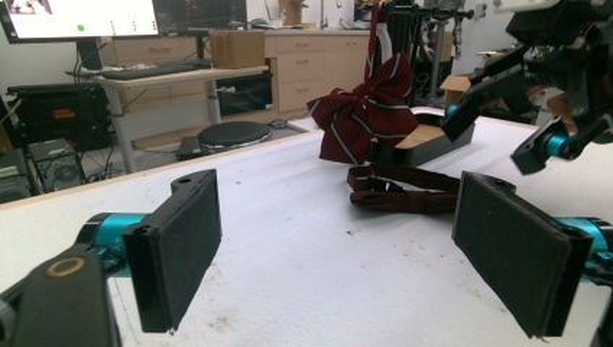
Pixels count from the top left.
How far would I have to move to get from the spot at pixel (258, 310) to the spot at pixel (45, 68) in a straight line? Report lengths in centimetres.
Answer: 285.2 cm.
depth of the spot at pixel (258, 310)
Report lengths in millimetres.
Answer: 195 mm.
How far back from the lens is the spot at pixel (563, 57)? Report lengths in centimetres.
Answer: 23.9 cm.
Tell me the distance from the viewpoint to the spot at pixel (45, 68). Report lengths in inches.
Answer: 87.3 in.
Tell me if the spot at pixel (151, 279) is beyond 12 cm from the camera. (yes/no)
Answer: No.
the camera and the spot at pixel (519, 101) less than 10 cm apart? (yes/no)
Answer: No.
